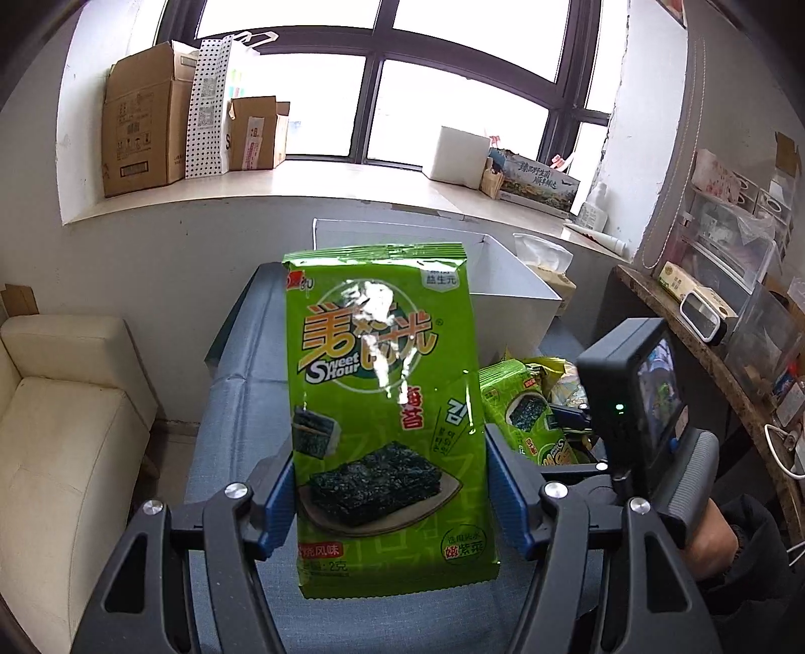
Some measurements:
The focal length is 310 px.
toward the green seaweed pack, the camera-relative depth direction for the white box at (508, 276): closer
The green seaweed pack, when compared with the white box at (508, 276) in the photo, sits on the left.
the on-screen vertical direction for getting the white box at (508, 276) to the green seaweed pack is down
